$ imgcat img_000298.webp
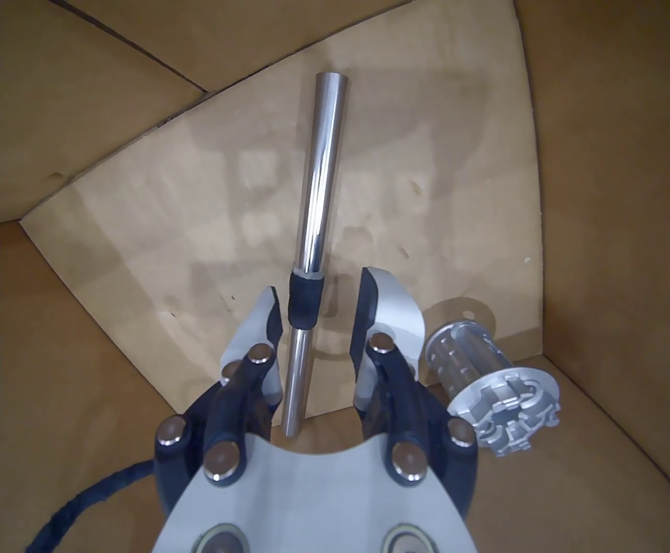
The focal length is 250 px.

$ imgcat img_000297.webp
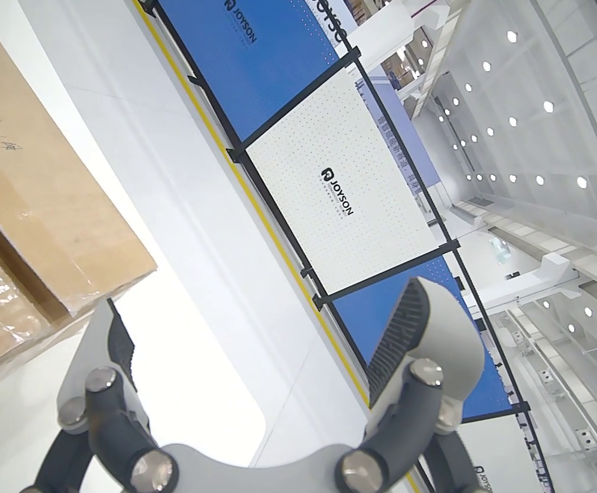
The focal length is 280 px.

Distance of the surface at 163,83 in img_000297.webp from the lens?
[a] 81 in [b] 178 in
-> a
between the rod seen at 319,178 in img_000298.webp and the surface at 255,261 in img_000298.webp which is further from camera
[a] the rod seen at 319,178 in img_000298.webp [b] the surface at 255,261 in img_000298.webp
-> b
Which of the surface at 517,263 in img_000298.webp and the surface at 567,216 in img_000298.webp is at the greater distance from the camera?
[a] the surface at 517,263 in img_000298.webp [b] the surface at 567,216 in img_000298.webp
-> a
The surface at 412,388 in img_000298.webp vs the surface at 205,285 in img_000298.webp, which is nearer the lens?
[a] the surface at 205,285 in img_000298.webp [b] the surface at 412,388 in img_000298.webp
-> b
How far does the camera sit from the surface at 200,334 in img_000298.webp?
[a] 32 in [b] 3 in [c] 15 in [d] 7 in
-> d
